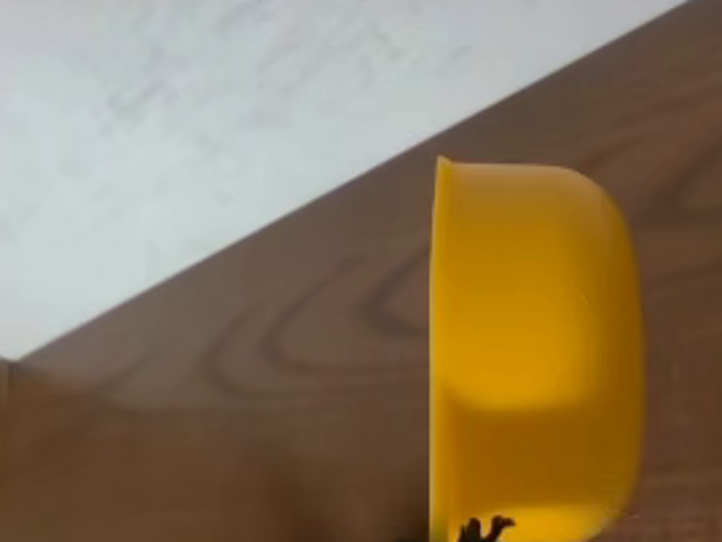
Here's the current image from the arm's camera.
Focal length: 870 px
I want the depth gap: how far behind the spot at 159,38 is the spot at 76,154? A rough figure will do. Along the optical axis, the spot at 76,154 lies beyond the spot at 159,38 by 126 mm.
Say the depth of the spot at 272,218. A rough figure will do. In this image, the depth of the spot at 272,218 is roughly 651 mm.
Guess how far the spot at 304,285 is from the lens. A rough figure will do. The range from the camera to the spot at 304,285 is 593 mm.
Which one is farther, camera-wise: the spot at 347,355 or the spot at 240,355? Of the spot at 347,355 and the spot at 240,355, the more distant from the viewpoint is the spot at 240,355.
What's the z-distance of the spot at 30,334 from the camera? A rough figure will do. The spot at 30,334 has a depth from the camera of 970 mm.
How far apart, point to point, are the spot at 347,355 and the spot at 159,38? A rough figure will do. Going straight from the spot at 347,355 to the spot at 159,38 covers 206 mm.
